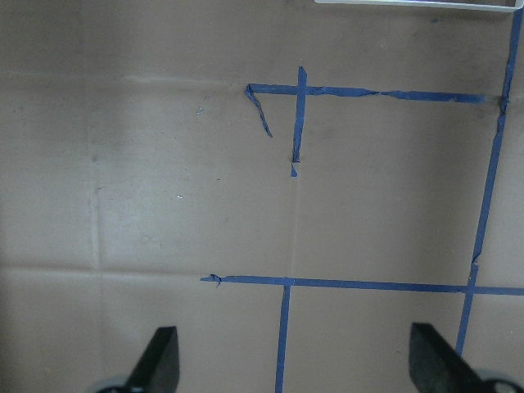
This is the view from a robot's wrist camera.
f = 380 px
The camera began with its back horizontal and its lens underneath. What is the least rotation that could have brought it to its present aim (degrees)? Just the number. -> 13
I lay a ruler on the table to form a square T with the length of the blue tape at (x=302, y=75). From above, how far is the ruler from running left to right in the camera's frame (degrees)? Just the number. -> 1
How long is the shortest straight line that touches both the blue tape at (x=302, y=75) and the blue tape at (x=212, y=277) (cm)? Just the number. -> 15
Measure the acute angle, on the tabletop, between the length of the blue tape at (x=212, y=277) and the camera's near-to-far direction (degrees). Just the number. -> 89
